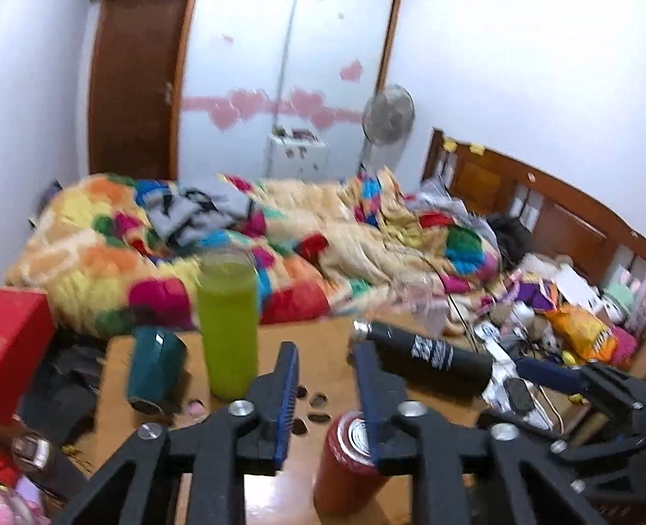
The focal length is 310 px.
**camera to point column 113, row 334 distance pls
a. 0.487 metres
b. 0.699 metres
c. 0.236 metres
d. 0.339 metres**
a

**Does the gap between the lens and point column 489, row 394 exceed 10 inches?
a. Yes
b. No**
a

